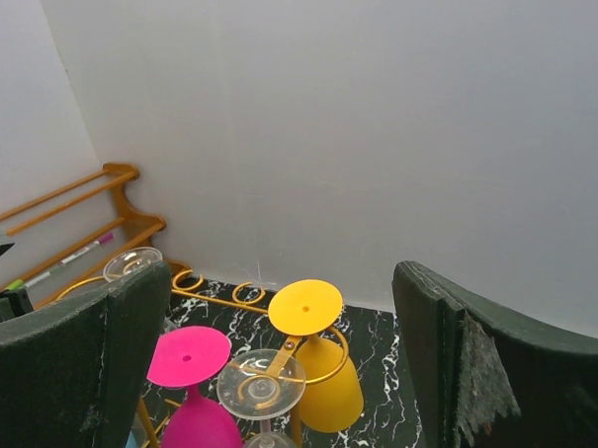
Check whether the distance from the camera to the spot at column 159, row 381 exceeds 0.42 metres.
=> no
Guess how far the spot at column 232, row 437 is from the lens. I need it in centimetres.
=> The camera is 36.7 centimetres from the spot at column 232, row 437.
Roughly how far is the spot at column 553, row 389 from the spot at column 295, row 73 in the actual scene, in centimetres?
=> 70.7 centimetres or so.
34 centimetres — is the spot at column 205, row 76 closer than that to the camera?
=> no
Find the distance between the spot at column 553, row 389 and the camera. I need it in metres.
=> It's 0.060 metres away.
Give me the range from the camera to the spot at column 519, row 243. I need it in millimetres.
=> 706 millimetres, roughly.
